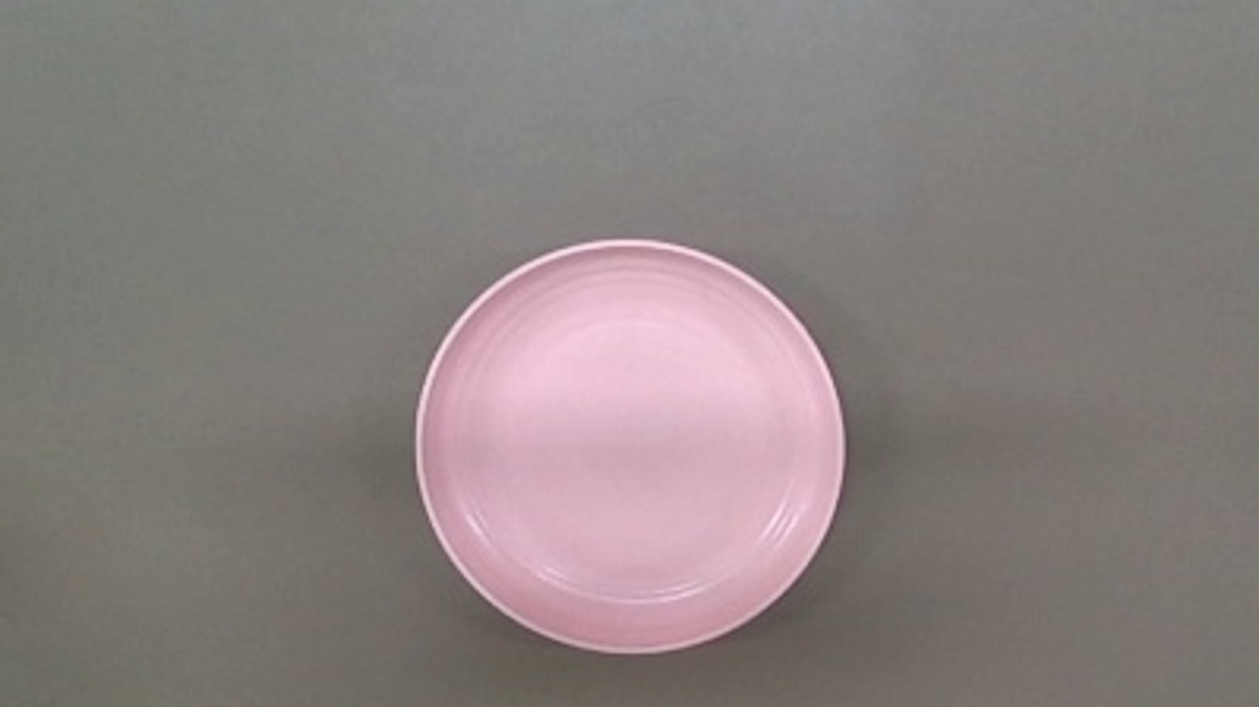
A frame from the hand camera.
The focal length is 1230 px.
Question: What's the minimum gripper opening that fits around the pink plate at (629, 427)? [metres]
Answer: about 0.198 m

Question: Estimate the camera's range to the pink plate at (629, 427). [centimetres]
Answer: about 58.5 cm

